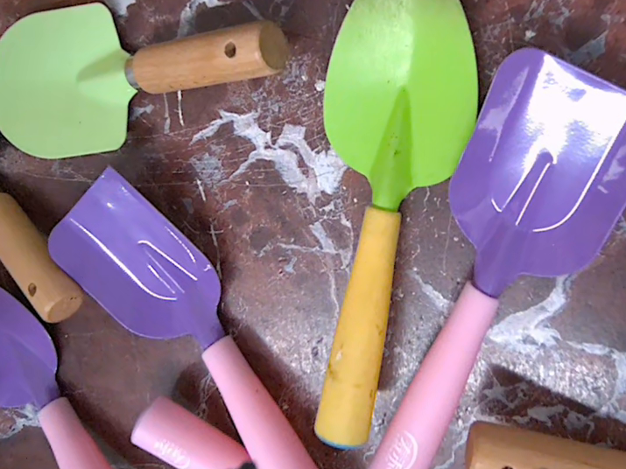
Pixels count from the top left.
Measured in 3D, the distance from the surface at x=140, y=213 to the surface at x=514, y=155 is 19 centimeters.
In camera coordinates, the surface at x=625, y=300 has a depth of 25 centimeters.
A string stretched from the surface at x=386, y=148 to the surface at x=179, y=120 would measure 11 centimeters.
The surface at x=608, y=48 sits 23 centimeters from the camera.
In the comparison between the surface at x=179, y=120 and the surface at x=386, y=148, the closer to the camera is the surface at x=386, y=148.
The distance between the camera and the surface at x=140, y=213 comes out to 32 centimeters.
